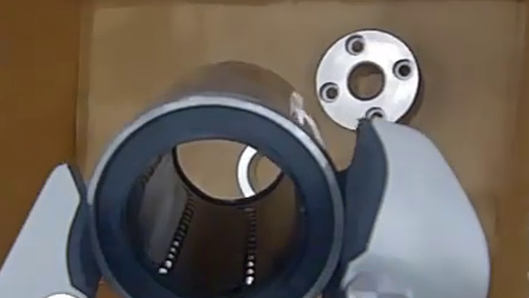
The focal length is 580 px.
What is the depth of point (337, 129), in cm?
34.9
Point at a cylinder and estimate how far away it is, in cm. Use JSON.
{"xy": [208, 257], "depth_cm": 13.2}
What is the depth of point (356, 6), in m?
0.341
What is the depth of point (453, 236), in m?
0.084
